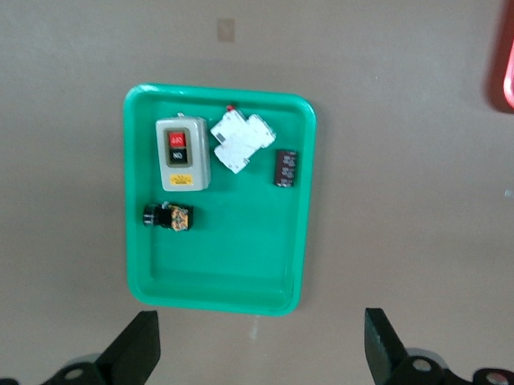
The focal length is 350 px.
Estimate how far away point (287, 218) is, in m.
0.53
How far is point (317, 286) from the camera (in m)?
0.56
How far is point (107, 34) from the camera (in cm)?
47.8
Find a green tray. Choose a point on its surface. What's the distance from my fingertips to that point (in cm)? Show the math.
Where the fingertips would meet: pixel (264, 315), depth: about 16.4 cm
Green tray: pixel (220, 271), depth: about 55.3 cm
Ahead = object depth - fingertip depth = 55.3 - 16.4 = 38.9 cm
Right of the fingertips: about -9.3 cm
Down from the fingertips: about 7.7 cm
Total distance = sqrt(ahead^2 + right^2 + down^2) = sqrt(38.9^2 + (-9.3)^2 + 7.7^2) = 40.7 cm
